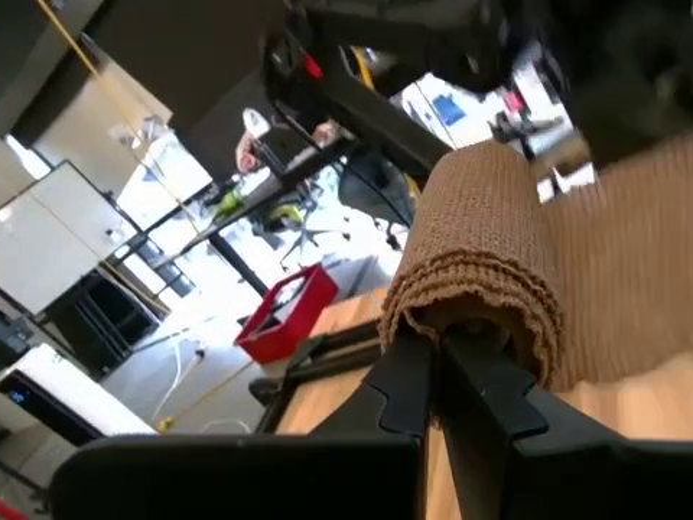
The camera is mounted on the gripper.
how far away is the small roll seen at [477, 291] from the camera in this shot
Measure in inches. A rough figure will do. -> 4 in
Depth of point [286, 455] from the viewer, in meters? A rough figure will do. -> 0.04 m
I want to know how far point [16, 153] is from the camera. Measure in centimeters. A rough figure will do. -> 419 cm
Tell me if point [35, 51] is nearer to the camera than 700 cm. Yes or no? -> Yes
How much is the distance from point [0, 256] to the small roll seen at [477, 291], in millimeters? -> 4660 mm
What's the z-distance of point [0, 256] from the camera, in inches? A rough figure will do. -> 152 in
